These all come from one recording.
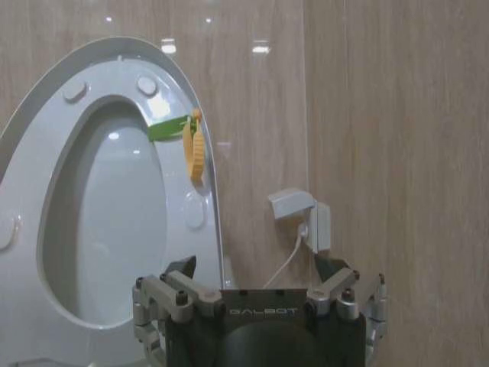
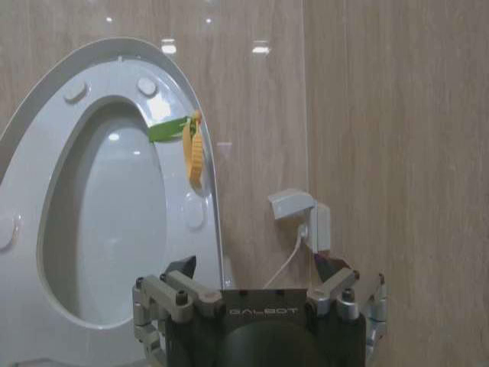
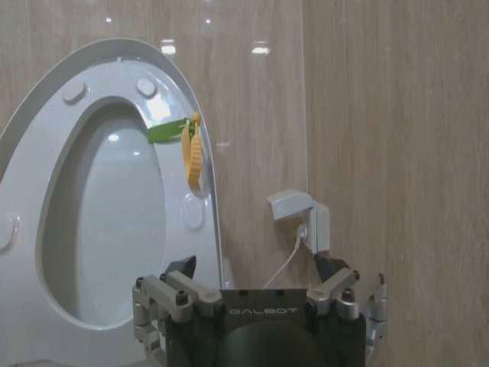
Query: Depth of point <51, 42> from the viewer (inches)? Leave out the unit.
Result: 28.0
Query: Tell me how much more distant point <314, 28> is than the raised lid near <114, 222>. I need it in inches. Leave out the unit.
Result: 9.4
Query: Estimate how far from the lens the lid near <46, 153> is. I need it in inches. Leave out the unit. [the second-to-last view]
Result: 17.1
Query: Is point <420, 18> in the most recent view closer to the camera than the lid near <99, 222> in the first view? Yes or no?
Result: yes
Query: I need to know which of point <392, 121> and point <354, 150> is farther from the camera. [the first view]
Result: point <354, 150>
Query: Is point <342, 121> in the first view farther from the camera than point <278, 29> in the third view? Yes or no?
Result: no
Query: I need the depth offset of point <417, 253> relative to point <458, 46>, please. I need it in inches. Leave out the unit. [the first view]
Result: 3.1
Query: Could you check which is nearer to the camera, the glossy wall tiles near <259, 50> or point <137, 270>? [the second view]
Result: point <137, 270>
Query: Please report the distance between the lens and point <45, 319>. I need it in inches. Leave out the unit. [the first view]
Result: 14.9
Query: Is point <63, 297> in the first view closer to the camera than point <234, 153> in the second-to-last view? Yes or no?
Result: yes
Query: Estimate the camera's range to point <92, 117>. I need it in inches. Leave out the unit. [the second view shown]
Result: 18.5
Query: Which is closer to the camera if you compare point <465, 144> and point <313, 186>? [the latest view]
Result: point <465, 144>
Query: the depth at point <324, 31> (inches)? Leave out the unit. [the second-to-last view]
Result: 25.6
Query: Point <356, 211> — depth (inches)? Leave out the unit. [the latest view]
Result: 21.2
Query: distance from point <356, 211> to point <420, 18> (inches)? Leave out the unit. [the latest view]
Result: 11.4
